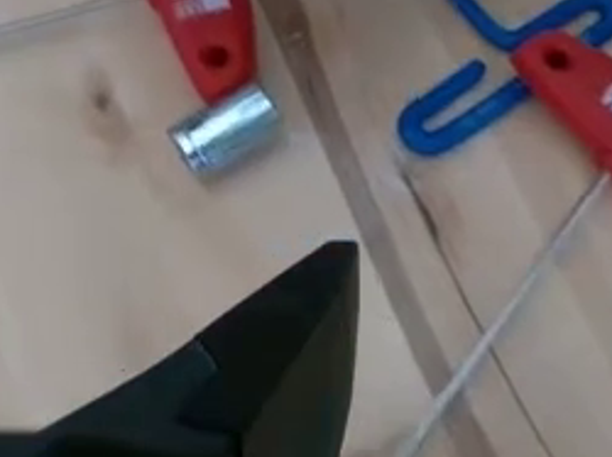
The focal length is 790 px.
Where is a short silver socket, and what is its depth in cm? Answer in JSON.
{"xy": [223, 133], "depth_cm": 19.9}
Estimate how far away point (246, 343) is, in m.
0.07
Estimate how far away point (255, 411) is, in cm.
6.2
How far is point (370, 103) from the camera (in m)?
0.22
